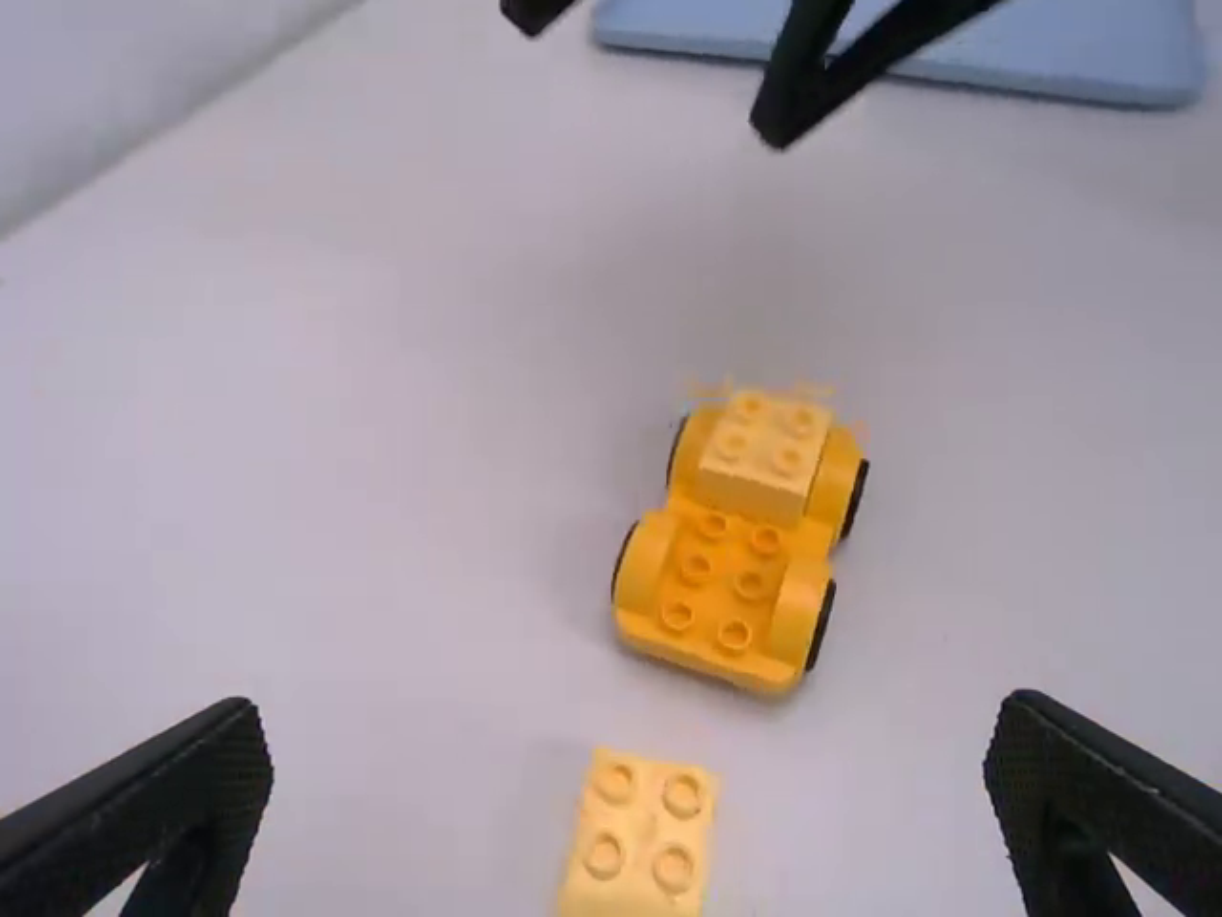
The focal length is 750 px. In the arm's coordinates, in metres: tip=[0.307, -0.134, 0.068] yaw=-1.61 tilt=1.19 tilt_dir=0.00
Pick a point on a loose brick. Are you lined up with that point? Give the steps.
Loose brick: at (638, 843)
Where the gripper would land if lowered vertically: (669, 891)
Gap right in the picture ≈ -0.006 m
Gap up in the picture ≈ 0.011 m
Picture right, in the arm's axes = (cos(yaw), sin(yaw)) = (cos(-1.61), sin(-1.61)) = (-0.039, -0.999)
Picture up, in the arm's axes = (-sin(yaw), cos(yaw)) = (0.999, -0.039)
Move = gap right * picture right + gap up * picture up = -0.006 * (-0.039, -0.999) + 0.011 * (0.999, -0.039) = (0.011, 0.006) m
New position = tip + move = (0.307, -0.134) + (0.011, 0.006) = (0.318, -0.128) m
Length of the move = sqrt(0.011^2 + 0.006^2) = 0.013 m
Lined up (within 0.02 m)? 0.013 < 0.02, so yes
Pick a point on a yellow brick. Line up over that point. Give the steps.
Yellow brick: at (766, 455)
Where the gripper would land if lowered vertically: (669, 891)
Gap right in the picture ≈ 0.033 m
Gap up in the picture ≈ 0.107 m
Picture right, in the arm's axes = (cos(yaw), sin(yaw)) = (cos(-1.61), sin(-1.61)) = (-0.039, -0.999)
Picture up, in the arm's axes = (-sin(yaw), cos(yaw)) = (0.999, -0.039)
Move = gap right * picture right + gap up * picture up = 0.033 * (-0.039, -0.999) + 0.107 * (0.999, -0.039) = (0.106, -0.037) m
New position = tip + move = (0.307, -0.134) + (0.106, -0.037) = (0.413, -0.171) m
Length of the move = sqrt(0.106^2 + (-0.037)^2) = 0.112 m
Lined up before the move (within 0.02 m)? 0.112 >= 0.02, so no
